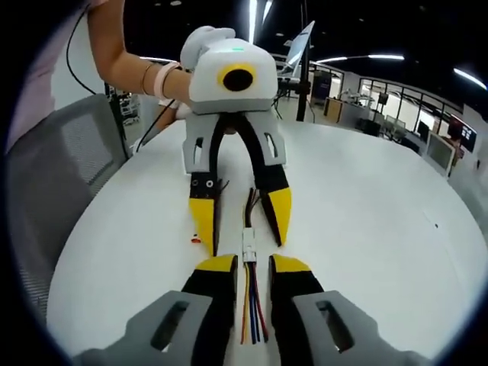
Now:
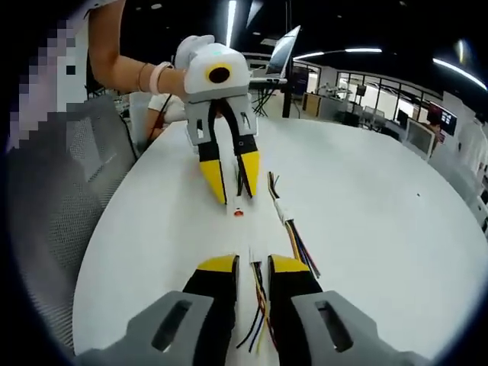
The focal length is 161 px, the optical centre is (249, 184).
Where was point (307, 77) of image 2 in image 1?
[330, 82]
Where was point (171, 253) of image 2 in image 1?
[122, 268]
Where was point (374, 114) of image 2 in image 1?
[395, 124]
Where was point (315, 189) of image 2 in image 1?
[307, 215]
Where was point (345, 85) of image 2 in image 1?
[367, 92]
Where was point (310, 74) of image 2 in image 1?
[333, 79]
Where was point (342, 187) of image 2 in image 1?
[345, 214]
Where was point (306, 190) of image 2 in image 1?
[295, 215]
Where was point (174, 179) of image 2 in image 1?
[151, 186]
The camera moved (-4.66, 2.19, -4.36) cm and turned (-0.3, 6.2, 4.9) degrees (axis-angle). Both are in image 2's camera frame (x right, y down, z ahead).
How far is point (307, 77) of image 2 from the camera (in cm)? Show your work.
In image 1: (330, 82)
Lens distortion: too large to triangulate
Depth by eye ≈ 466.9 cm
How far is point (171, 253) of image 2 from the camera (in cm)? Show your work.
In image 1: (122, 268)
Lens distortion: too large to triangulate
Depth by eye ≈ 13.0 cm
